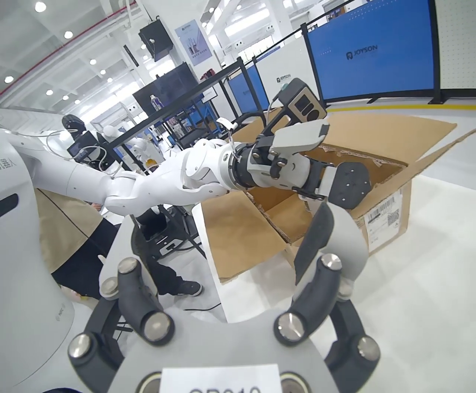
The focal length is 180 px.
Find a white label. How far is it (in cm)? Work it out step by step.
Location: (247, 378)
Endpoints: (161, 378), (279, 378)
Size in the image = 279 - 161 = 118 px
Actual size ≈ 3.4 cm
Depth = focal length * actual size / size in the image = 180 * 3.4 / 118 = 5.2 cm
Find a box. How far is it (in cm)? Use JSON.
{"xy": [257, 224], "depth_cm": 34.2}
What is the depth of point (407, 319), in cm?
26.2
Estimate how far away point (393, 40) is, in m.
1.572
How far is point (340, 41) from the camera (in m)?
1.985
